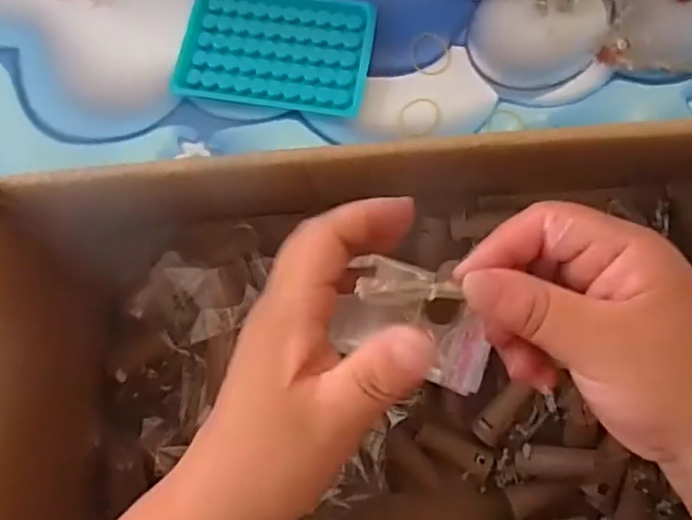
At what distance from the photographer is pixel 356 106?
42.1cm

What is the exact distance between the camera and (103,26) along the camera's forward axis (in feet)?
1.488

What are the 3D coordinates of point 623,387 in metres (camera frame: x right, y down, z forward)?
(0.099, 0.045, 0.219)

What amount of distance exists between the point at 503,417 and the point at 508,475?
0.123 feet

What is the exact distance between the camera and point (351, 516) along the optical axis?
15.53 inches

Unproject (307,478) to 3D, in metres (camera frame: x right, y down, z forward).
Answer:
(-0.013, 0.076, 0.224)

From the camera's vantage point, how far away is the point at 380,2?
44.8 cm

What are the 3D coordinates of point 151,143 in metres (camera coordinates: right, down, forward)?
(-0.133, -0.082, 0.425)

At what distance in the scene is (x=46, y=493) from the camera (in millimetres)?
329

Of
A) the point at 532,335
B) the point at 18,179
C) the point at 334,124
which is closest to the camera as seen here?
the point at 532,335

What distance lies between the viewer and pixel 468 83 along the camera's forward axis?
42.9 cm

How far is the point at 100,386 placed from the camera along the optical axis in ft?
1.236

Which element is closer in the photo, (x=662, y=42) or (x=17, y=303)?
(x=17, y=303)

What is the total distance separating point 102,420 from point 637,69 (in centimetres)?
42.2

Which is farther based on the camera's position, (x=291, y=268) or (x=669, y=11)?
(x=669, y=11)

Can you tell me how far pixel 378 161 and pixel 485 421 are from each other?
199 mm

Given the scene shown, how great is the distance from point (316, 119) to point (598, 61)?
207 millimetres

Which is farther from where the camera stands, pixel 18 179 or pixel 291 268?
pixel 18 179

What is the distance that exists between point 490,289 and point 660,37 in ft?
1.009

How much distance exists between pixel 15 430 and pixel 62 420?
0.040 metres

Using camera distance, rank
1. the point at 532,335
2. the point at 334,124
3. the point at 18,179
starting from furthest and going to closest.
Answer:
the point at 334,124, the point at 18,179, the point at 532,335

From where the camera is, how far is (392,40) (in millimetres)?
439

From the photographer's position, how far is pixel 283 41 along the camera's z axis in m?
0.440
